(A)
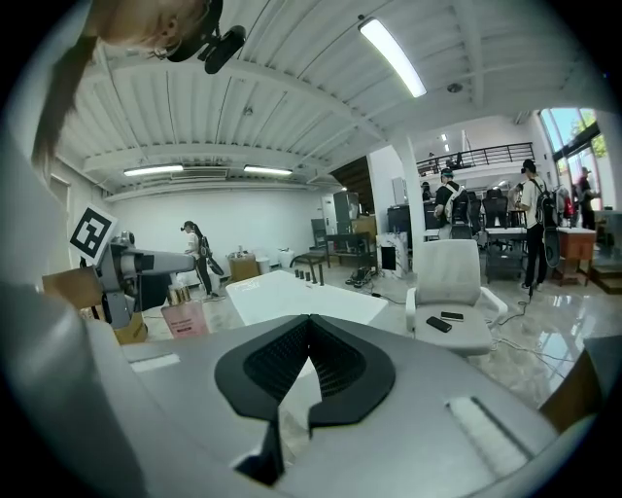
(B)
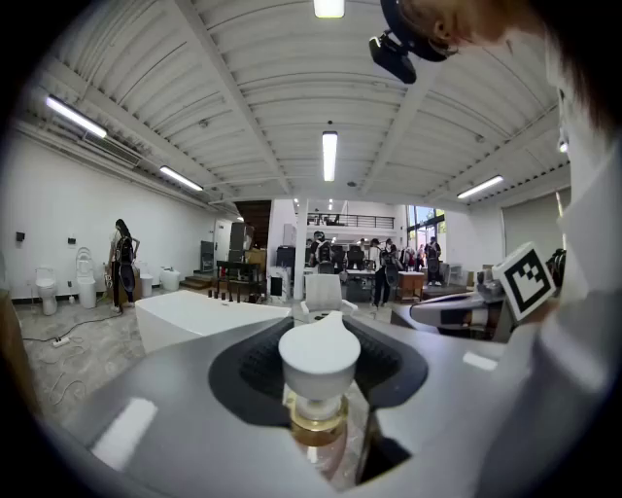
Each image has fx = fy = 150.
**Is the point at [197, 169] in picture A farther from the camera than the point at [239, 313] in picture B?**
yep

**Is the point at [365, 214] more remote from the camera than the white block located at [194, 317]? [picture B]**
yep

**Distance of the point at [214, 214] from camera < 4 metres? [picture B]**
nope

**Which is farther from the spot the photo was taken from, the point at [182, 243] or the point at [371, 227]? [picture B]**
the point at [371, 227]

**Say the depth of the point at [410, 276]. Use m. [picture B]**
3.13 metres

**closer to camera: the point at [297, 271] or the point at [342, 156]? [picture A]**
the point at [297, 271]

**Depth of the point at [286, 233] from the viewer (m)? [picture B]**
4.87 metres

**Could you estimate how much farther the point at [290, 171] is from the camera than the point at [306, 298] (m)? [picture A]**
2.19 metres

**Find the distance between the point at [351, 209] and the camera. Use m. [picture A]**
3.74 metres

